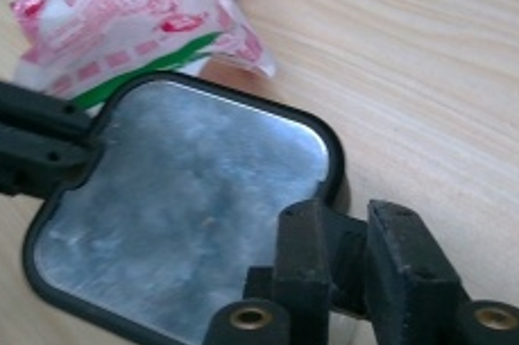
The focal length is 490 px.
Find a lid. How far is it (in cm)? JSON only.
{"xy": [184, 209], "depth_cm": 14.1}
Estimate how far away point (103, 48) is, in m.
0.224
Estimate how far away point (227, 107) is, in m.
0.152
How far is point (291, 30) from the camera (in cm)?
27.7
